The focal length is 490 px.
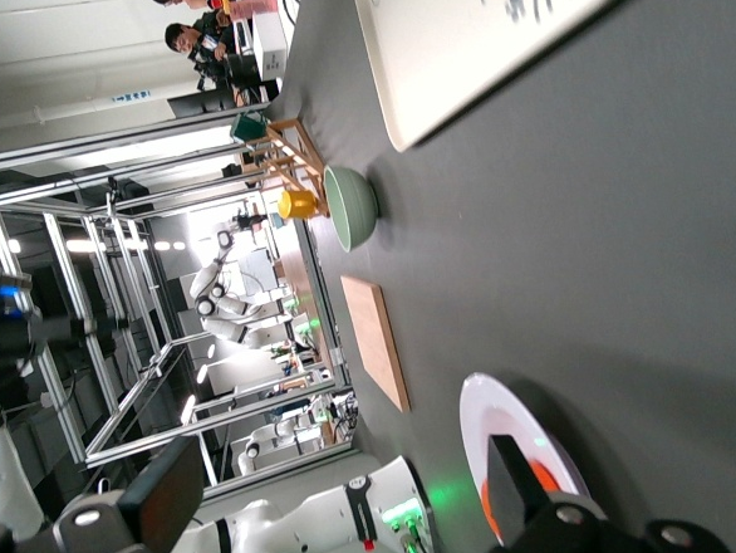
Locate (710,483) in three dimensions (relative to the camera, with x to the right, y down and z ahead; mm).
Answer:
(176, 106, 247)

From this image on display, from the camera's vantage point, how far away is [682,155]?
21.4 cm

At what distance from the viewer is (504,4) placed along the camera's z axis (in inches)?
11.98

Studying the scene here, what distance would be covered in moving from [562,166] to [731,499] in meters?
0.20

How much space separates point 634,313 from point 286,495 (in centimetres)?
139.4

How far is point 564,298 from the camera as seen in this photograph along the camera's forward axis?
330mm

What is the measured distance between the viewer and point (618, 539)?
0.337 ft

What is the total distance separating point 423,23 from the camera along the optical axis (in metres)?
0.42

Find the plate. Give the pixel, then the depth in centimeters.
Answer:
[489, 416], 45.0 centimeters

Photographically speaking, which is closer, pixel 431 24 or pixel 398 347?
pixel 431 24

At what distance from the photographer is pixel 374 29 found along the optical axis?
530 mm

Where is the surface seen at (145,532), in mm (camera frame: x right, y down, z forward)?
(-54, 62, 117)

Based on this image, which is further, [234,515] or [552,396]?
[234,515]

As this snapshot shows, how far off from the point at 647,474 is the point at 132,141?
152.4cm

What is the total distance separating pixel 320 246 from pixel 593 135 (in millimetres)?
1204

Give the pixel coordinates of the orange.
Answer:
(543, 480)

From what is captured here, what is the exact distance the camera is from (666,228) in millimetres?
233

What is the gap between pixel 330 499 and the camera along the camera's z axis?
976 millimetres

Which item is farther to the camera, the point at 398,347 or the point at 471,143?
the point at 398,347
